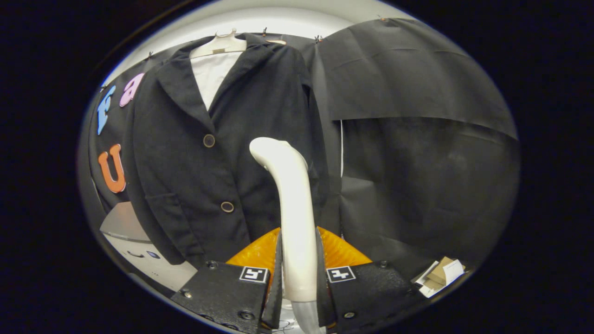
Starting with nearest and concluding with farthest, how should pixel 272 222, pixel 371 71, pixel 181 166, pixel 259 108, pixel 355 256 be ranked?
pixel 355 256 < pixel 181 166 < pixel 259 108 < pixel 272 222 < pixel 371 71

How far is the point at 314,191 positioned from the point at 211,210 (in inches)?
8.32

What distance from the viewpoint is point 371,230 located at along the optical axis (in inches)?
32.36

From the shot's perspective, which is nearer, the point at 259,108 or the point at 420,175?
the point at 259,108

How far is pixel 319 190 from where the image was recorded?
1.127ft

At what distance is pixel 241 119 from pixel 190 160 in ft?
0.393

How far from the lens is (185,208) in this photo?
0.192 m

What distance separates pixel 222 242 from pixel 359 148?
810 millimetres

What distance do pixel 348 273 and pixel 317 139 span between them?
0.321 meters

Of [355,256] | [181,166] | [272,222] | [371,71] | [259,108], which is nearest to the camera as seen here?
[355,256]

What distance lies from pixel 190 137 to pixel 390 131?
0.724m

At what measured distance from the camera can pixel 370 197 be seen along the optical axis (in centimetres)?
81.3

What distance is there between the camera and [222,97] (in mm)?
204

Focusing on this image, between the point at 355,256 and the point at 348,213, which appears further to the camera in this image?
the point at 348,213

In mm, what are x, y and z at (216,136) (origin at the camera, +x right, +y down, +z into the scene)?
(-137, -61, 208)

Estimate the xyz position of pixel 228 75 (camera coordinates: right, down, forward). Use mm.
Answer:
(-134, -196, 194)

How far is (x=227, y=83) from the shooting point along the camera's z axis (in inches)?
7.71

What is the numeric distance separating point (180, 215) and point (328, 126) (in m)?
0.832

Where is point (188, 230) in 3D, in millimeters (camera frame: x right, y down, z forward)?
(-209, 130, 191)

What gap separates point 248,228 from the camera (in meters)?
0.255

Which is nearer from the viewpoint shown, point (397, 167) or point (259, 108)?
point (259, 108)

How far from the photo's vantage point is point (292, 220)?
4.65 inches

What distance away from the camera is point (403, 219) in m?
0.634
